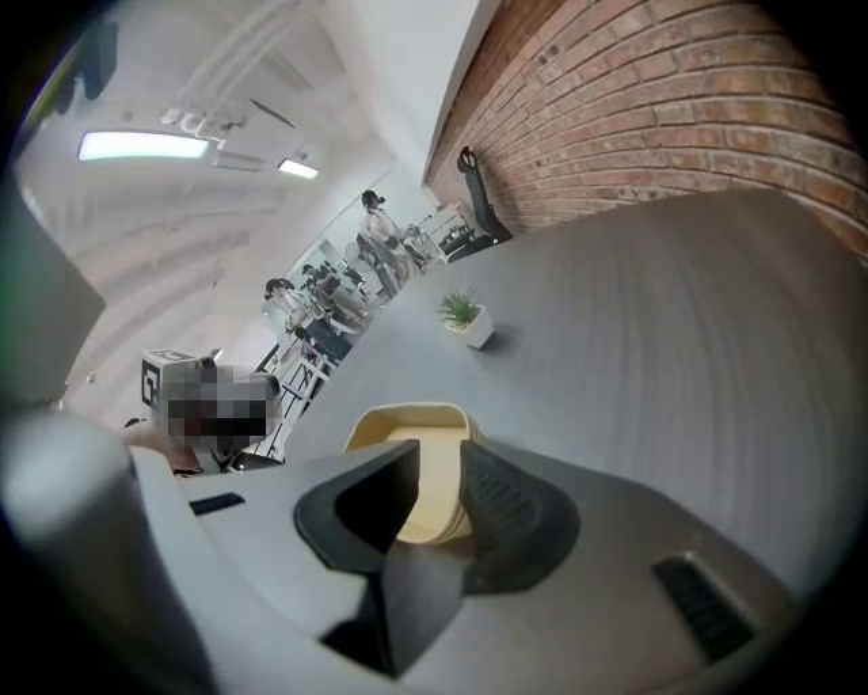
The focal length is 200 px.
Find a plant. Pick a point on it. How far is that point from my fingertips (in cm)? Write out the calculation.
Where the fingertips would meet: pixel (429, 437), depth: about 10.7 cm
Plant: pixel (459, 310), depth: about 28.6 cm
Forward = object depth - fingertip depth = 28.6 - 10.7 = 17.9 cm
Right of the fingertips: about 3.1 cm
Down from the fingertips: about -9.8 cm
Straight-line distance = sqrt(forward^2 + right^2 + down^2) = sqrt(17.9^2 + 3.1^2 + (-9.8)^2) = 20.6 cm
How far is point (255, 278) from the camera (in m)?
3.921
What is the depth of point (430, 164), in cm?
233.5
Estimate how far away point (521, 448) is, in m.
0.172
